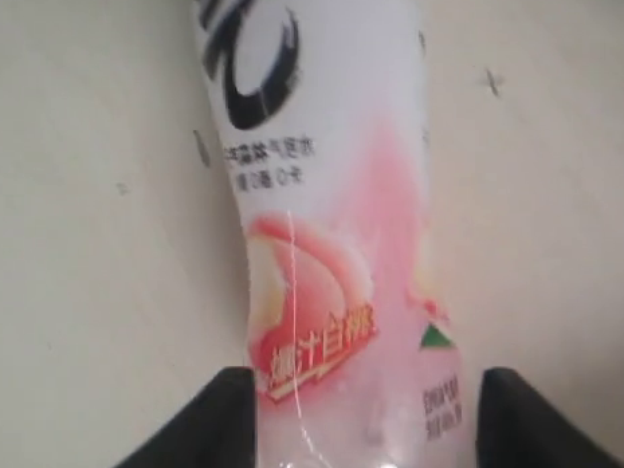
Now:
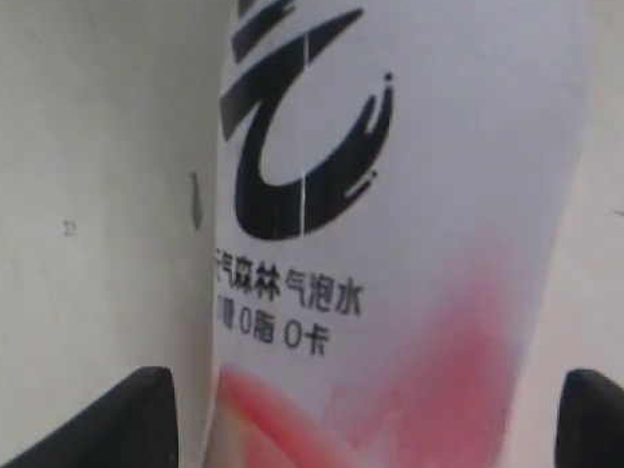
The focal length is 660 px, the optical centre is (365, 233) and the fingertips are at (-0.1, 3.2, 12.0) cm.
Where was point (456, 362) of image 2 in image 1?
[375, 169]
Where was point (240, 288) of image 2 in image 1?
[246, 164]
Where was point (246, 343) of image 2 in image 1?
[258, 193]
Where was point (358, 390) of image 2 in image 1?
[324, 197]
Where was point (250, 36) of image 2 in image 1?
[207, 11]
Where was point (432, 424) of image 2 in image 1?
[370, 208]
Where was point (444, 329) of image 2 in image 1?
[363, 152]
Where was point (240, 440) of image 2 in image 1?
[269, 251]
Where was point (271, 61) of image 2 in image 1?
[223, 24]
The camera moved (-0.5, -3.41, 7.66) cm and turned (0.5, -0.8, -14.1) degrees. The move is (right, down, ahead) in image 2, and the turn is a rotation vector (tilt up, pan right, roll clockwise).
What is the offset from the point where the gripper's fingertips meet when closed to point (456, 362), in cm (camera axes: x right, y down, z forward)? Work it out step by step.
Match in image 1: (375, 169)
Lens distortion: small
Corrected for the turn = (375, 169) rotated by (-0.5, 0.8, 14.1) degrees = (399, 180)
Disparity in y = 180 - 362 = -182 px
Pixels from centre = 180 - 233 = -53 px
Depth = (focal length · move down - pixels from centre · move ahead) / disparity = (660 · (-3.41) - (-53) · 7.66) / (-182) = (-2250.6 - (-405.98)) / (-182) = -1844.62 / (-182) = 10.1 cm
Right of the camera = (x - centre x) · depth / focal length = (456 - 365) · 10.1 / 660 = 1.4 cm
Down from the camera = (y - centre y) · depth / focal length = (362 - 233) · 10.1 / 660 = 2.0 cm
From the fingertips = (right, down, depth) - fingertips = (1.4, 2.0, 10.1) - (-0.1, 3.2, 12.0) = (1.5, -1.2, -1.9) cm
Is that point where the fingertips would close? no
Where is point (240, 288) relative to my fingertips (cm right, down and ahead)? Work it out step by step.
Match in image 1: (246, 164)
Lens distortion: small
Corrected for the turn = (246, 164) rotated by (-0.5, 0.8, 14.1) degrees = (275, 144)
Disparity in y = 144 - 288 = -144 px
Pixels from centre = 144 - 233 = -89 px
Depth = (focal length · move down - pixels from centre · move ahead) / disparity = (660 · (-3.41) - (-89) · 7.66) / (-144) = (-2250.6 - (-681.74)) / (-144) = -1568.86 / (-144) = 10.9 cm
Right of the camera = (x - centre x) · depth / focal length = (240 - 365) · 10.9 / 660 = -2.1 cm
Down from the camera = (y - centre y) · depth / focal length = (288 - 233) · 10.9 / 660 = 0.9 cm
From the fingertips = (right, down, depth) - fingertips = (-2.1, 0.9, 10.9) - (-0.1, 3.2, 12.0) = (-2.0, -2.3, -1.1) cm
Is that point where the fingertips would close? no
